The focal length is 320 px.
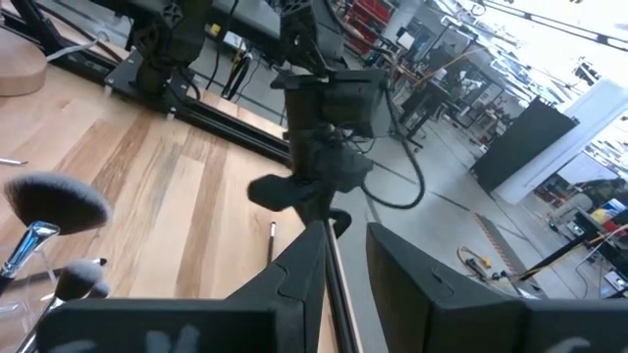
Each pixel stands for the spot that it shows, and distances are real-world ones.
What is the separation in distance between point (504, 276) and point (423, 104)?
8.637 ft

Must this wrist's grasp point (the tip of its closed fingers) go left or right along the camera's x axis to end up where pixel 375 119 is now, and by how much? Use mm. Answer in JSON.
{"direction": "right", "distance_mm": 56}

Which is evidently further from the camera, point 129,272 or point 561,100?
point 561,100

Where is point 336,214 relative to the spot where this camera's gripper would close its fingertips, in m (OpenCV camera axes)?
(0.030, 0.051, 0.512)

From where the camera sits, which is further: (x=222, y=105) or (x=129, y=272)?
(x=222, y=105)

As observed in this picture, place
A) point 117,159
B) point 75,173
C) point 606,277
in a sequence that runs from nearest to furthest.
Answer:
point 75,173 → point 117,159 → point 606,277

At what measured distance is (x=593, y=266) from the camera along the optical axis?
4.290 metres

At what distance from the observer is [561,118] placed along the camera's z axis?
4604 mm

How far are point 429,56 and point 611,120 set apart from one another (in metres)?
2.614

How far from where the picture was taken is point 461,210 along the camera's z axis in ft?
13.153

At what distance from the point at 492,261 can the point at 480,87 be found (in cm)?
297.7

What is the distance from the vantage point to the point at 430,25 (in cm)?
475.8

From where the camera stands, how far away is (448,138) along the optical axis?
5.391 m

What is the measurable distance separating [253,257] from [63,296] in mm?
266

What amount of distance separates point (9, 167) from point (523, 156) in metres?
5.796

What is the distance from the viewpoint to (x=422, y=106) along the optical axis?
15.568 ft

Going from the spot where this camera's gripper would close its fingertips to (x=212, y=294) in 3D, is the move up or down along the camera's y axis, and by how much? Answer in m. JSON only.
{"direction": "down", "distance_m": 0.123}

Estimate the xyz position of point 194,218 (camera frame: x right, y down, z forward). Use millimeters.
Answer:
(-173, 57, 457)

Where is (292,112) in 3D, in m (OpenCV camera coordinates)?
(-0.027, -0.079, 0.381)

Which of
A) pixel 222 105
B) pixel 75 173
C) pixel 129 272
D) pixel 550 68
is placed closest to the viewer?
pixel 129 272

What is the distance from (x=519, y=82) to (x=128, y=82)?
18.445 ft

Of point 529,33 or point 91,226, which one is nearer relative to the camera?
point 91,226

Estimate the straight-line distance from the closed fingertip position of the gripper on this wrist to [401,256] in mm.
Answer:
33

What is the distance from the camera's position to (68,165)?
0.402 m

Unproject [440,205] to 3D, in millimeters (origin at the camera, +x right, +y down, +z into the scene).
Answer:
(1457, 317, 3709)

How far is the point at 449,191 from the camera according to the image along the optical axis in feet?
13.846

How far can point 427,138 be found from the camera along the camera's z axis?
542.8 cm
